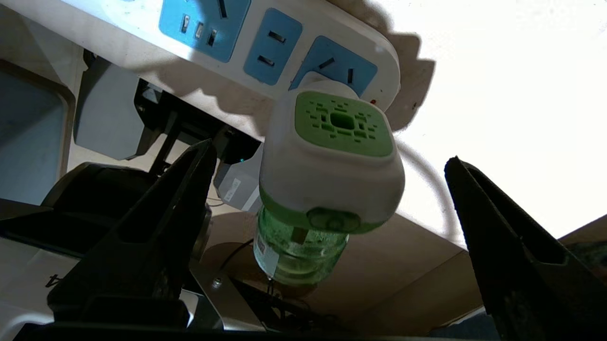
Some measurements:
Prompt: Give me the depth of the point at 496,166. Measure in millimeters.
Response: It's 219 millimeters away.

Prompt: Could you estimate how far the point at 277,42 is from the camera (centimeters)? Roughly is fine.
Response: 14 centimeters.

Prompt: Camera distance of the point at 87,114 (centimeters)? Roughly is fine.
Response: That's 81 centimeters.

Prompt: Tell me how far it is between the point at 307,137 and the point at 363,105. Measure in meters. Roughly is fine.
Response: Estimated: 0.03 meters.

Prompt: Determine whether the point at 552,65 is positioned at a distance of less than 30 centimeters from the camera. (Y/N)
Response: Y.

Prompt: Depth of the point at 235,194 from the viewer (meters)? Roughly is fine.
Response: That's 0.98 meters.

